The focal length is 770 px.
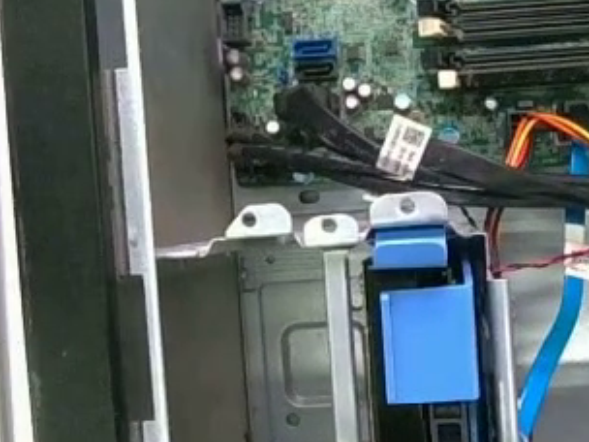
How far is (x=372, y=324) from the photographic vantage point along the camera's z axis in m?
0.176

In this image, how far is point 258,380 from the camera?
0.337 m

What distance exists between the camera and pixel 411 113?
30.9cm

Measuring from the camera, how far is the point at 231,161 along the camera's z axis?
0.308 metres

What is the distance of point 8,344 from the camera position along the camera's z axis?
0.365 metres

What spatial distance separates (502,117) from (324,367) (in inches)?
5.09

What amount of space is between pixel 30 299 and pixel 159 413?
3.6 cm

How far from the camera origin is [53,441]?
0.171 m

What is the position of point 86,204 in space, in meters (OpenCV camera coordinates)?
(-0.043, -0.003, 0.169)

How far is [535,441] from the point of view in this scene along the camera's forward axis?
32.2 cm

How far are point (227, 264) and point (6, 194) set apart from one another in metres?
0.109

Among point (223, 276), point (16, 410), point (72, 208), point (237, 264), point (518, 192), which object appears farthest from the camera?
point (16, 410)

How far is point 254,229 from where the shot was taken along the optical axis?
17.8 centimetres

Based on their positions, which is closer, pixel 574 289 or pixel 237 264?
pixel 574 289

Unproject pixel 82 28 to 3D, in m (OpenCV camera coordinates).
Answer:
(-0.043, -0.040, 0.169)

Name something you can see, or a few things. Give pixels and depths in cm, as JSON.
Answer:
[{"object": "disk", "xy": [448, 439], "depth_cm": 17.6}, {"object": "grey metal cage", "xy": [291, 336], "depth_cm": 33.5}]

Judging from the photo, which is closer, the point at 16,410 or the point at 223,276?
the point at 223,276

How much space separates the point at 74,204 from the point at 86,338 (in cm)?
2.8
